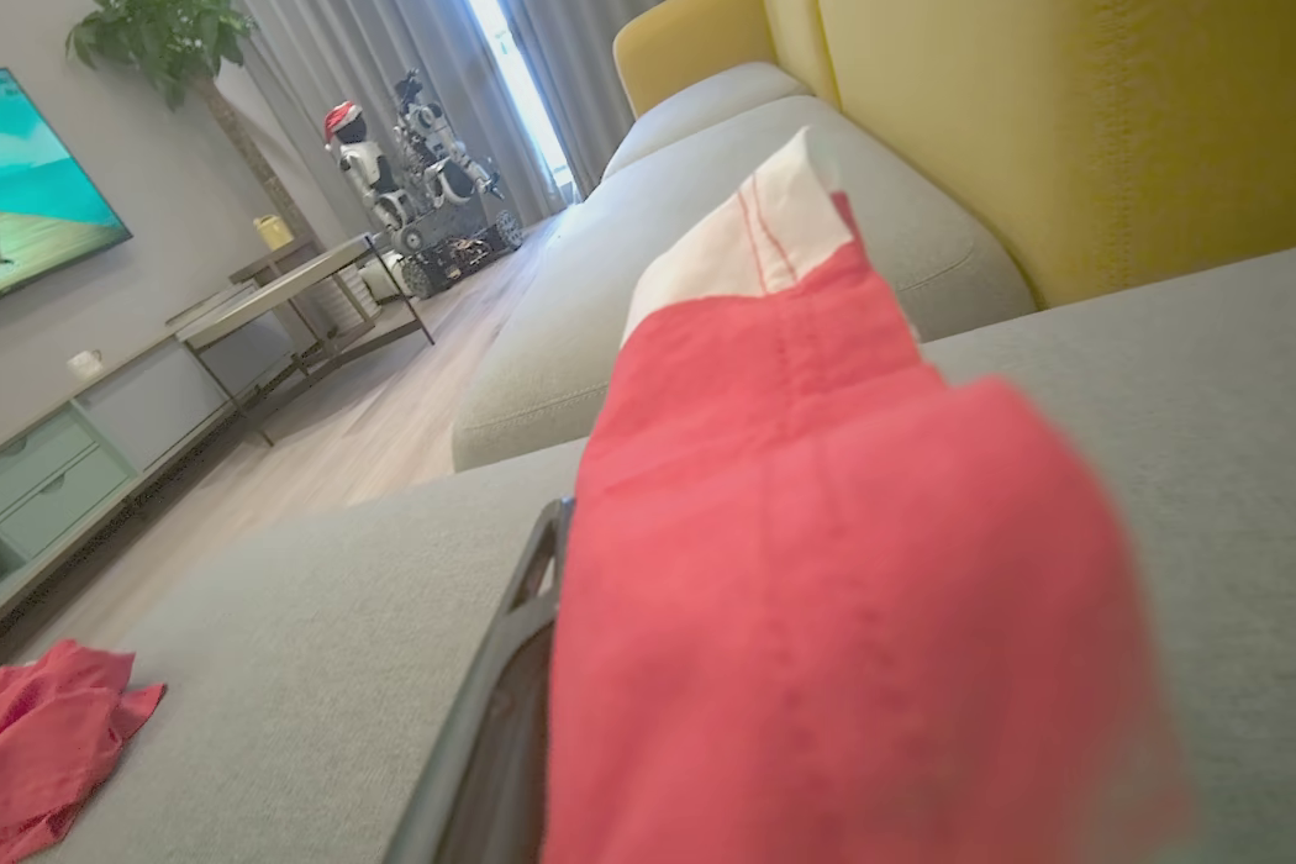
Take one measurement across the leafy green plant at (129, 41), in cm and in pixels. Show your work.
Actual size ≈ 69.9 cm
Endpoints: (66, 41), (238, 41)
Apparent size = 238 - 66 = 172 px
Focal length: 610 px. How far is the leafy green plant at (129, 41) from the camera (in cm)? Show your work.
Depth = focal length * actual size / apparent size = 610 * 69.9 / 172 = 247.9 cm
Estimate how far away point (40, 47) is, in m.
2.399
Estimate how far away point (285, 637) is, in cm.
36.4
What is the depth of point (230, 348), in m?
2.491
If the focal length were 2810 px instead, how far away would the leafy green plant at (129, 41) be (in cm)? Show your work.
Depth = focal length * actual size / apparent size = 2810 * 69.9 / 172 = 1142.0 cm
